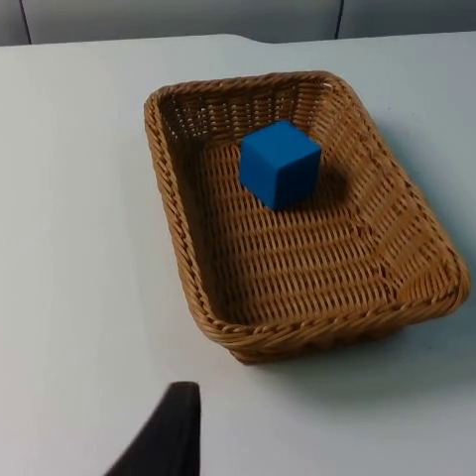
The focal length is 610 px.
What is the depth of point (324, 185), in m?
0.57
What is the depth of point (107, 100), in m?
0.67
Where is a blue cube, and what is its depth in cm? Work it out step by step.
Location: (279, 156)
Endpoints: (247, 136), (312, 193)
Size in pixels = √((312 - 247)² + (193 - 136)²) = 86 px
Real size ≈ 8.0 cm
Distance = focal length · real size / size in pixels = 610 · 8.0 / 86 = 56.7 cm
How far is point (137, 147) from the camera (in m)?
0.62
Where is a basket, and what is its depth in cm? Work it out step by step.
Location: (358, 263)
Endpoints: (172, 235), (409, 179)
Size in pixels = √((409 - 172)² + (235 - 179)²) = 244 px
Real size ≈ 19.8 cm
Distance = focal length · real size / size in pixels = 610 · 19.8 / 244 = 49.5 cm
